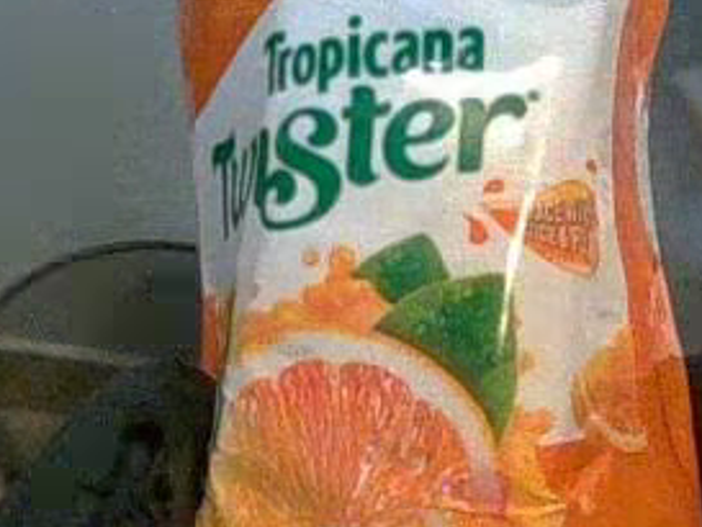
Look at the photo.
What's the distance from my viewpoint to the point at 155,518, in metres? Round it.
about 0.08 m
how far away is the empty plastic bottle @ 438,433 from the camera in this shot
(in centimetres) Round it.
about 7 cm
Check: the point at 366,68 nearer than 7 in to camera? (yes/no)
yes
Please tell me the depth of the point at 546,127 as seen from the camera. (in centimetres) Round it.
about 8 cm
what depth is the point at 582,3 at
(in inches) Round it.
about 3 in
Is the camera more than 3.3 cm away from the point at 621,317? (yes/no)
yes
